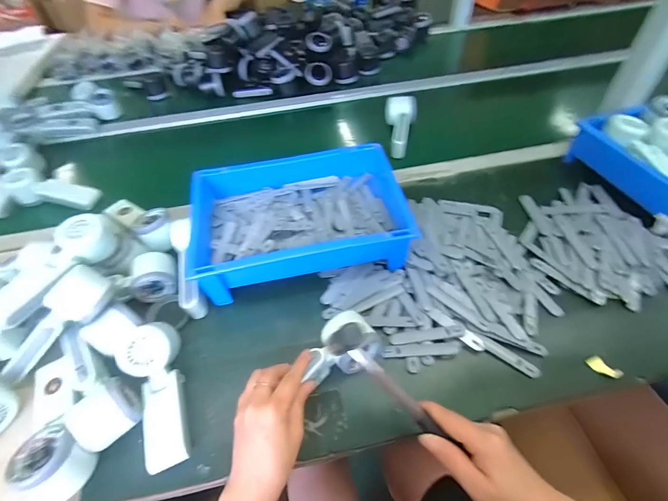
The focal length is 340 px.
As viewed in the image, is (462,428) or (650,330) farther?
(650,330)

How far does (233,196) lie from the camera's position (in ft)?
1.89

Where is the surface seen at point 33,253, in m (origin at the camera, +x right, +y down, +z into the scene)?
(-0.395, 0.003, 0.448)

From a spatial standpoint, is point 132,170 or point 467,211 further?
point 132,170

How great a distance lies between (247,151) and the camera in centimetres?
116.1

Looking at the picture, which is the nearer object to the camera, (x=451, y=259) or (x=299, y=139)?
(x=451, y=259)

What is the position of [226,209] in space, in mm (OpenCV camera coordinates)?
(-175, -66, 557)

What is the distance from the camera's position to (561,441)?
0.70 metres

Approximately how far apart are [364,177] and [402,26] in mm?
670

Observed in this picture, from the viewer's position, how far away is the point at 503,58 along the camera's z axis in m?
1.29

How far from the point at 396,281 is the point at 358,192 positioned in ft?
0.56

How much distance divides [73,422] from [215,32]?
1.06 m

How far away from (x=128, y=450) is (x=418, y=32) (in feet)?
3.82

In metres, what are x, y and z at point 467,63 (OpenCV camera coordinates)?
(0.562, -0.785, 1.437)

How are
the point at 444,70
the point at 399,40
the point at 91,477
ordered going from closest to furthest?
the point at 91,477 → the point at 399,40 → the point at 444,70

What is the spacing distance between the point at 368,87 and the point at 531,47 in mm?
669

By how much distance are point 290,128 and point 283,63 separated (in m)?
0.26

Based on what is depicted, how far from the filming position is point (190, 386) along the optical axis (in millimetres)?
427

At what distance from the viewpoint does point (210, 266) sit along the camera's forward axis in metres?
0.44

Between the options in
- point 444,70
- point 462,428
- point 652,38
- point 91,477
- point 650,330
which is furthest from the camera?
point 444,70

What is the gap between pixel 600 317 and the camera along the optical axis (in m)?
0.44

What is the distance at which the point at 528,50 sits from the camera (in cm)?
119.1

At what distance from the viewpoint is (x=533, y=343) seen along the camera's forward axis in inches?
16.74
